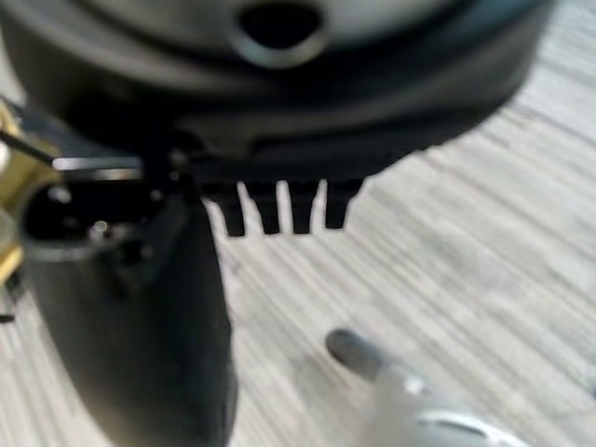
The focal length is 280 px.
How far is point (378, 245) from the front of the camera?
61.5 cm

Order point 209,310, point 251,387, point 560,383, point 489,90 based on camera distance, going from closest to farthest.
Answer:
point 489,90, point 209,310, point 560,383, point 251,387

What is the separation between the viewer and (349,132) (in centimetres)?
6.1

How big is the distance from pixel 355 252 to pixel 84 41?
60.6 centimetres

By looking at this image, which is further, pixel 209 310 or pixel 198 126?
pixel 209 310

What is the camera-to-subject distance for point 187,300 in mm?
79

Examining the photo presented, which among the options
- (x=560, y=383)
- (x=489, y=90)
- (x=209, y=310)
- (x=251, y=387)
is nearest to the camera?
(x=489, y=90)

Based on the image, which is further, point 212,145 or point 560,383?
point 560,383

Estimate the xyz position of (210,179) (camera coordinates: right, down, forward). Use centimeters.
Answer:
(-2.4, -1.5, 7.8)

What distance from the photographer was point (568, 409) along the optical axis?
1.464 feet

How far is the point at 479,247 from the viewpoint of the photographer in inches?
22.13

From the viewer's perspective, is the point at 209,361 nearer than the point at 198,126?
No

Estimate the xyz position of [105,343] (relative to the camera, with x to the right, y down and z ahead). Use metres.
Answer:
(-0.045, 0.026, 0.066)

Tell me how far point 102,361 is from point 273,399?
607 millimetres

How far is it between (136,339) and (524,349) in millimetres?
635

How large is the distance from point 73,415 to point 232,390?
0.921 metres

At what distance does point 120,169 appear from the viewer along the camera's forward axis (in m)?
0.068

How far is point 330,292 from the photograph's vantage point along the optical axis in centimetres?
61.3

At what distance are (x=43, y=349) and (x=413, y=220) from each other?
1.099 meters

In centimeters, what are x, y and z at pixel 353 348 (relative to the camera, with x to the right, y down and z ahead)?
(11.4, 22.9, 55.4)

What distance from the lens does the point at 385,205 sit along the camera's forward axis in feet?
2.098

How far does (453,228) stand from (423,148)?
1.971 ft

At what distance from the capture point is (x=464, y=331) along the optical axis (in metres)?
0.523
